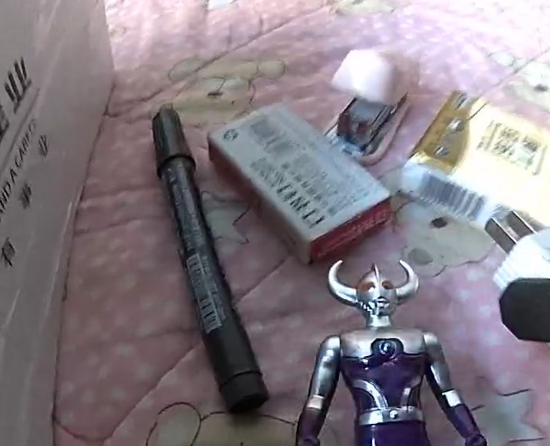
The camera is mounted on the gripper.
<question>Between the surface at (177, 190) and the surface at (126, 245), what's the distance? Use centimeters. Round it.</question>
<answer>Estimated: 3 cm.</answer>
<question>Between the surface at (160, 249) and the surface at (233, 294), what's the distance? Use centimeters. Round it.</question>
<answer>Estimated: 4 cm.</answer>
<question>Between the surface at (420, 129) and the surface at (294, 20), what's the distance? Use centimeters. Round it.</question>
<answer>Estimated: 12 cm.</answer>
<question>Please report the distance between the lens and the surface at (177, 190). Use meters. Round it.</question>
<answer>0.19 m or so.</answer>
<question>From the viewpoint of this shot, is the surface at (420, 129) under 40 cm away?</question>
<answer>yes</answer>
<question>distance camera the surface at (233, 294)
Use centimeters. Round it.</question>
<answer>About 17 cm.</answer>
